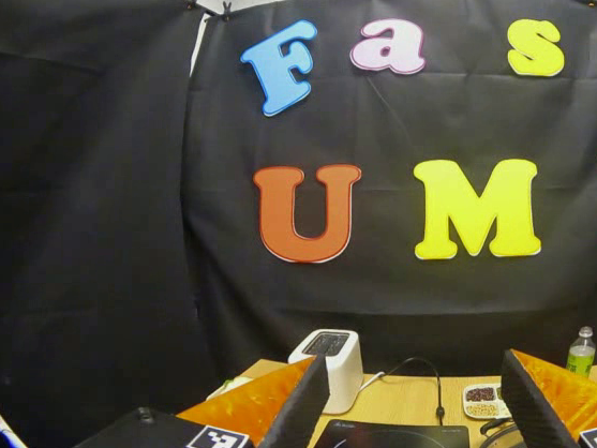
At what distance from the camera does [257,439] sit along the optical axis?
0.280ft

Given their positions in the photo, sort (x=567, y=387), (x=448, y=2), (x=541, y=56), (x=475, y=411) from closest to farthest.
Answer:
(x=567, y=387) → (x=475, y=411) → (x=541, y=56) → (x=448, y=2)

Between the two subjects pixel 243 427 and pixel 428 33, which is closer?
pixel 243 427

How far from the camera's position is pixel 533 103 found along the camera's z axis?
29.83 inches

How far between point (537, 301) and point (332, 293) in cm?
57.5

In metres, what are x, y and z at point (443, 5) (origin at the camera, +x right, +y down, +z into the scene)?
(0.406, -0.834, 0.849)

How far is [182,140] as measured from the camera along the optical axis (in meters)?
1.040

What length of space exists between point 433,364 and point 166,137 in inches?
43.04

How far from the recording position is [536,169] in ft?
2.492

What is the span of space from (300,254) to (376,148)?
15.85 inches

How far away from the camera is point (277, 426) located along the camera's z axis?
0.094 m

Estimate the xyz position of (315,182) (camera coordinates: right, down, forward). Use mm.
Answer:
(47, -133, 976)

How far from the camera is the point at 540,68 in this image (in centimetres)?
74.6

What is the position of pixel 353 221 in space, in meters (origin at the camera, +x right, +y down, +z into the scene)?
(0.150, -0.008, 0.936)

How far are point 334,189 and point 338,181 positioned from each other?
0.083 ft

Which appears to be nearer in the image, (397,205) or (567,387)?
(567,387)

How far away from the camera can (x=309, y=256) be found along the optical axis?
3.192 feet

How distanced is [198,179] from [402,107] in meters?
0.666

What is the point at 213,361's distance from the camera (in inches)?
41.55

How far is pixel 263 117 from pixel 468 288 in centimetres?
84.8

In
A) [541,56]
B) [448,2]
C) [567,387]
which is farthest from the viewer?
[448,2]

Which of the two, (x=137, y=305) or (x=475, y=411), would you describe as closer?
(x=475, y=411)

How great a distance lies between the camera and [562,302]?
69.9 centimetres
